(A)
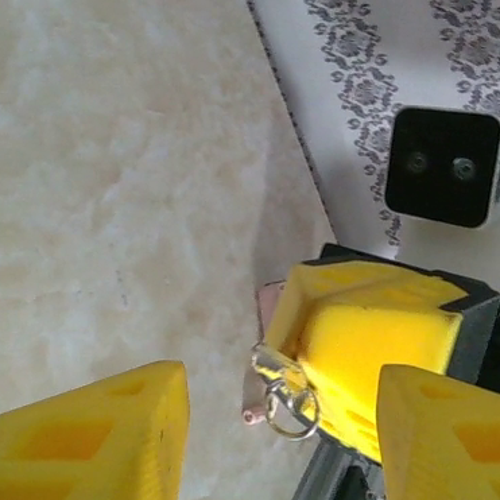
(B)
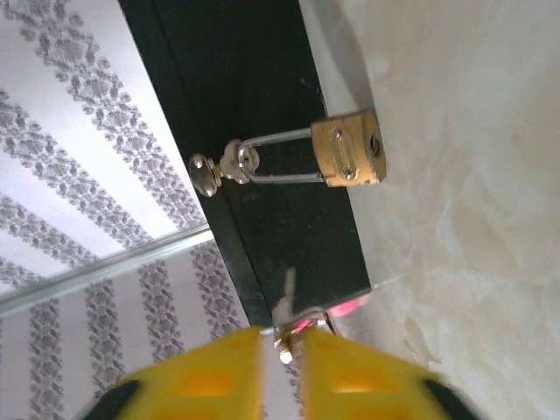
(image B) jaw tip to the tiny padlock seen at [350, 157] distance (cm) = 7.8
